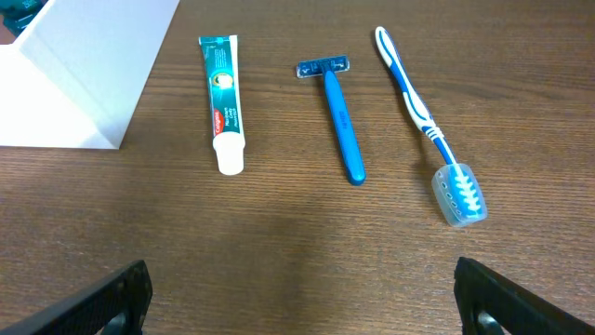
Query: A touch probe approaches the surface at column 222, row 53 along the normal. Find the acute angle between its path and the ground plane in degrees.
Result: 80
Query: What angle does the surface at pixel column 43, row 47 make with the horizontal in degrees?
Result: 88
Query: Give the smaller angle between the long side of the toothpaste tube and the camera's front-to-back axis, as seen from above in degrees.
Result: 5
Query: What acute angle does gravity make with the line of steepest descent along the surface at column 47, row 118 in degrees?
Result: 2
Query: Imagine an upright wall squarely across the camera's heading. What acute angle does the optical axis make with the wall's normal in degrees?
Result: 61
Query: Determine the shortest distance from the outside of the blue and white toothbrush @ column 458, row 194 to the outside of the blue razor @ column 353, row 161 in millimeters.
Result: 29
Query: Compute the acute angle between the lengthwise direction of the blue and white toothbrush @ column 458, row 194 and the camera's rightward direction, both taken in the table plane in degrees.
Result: 81
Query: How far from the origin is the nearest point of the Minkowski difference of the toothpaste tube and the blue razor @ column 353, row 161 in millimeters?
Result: 47
